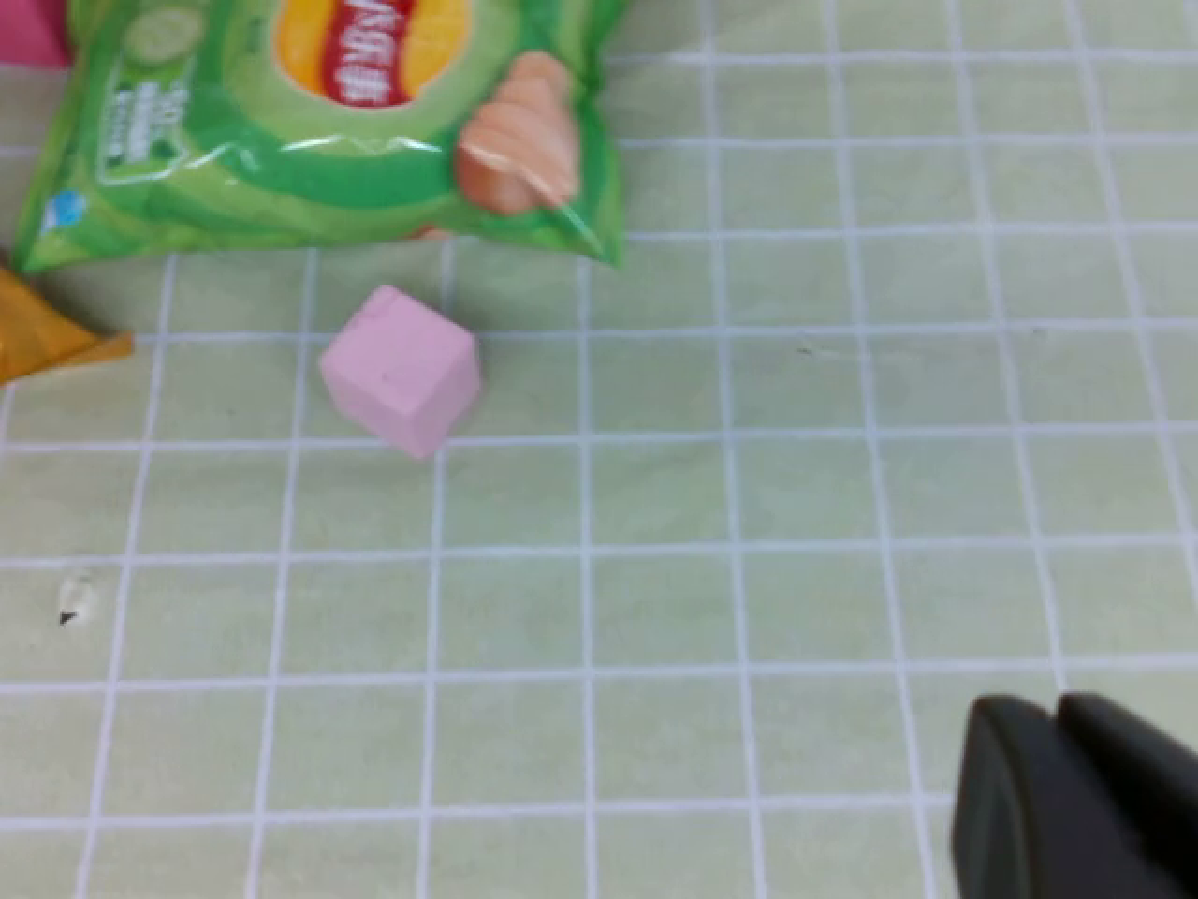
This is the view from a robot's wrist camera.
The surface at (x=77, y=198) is 4 cm above the work surface.
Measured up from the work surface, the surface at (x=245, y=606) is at 0 cm.
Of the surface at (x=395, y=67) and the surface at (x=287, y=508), the surface at (x=287, y=508) is lower.
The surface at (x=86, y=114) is 4 cm above the work surface.
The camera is 35 cm above the work surface.
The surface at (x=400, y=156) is 5 cm above the work surface.
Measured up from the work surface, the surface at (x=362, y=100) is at 6 cm.
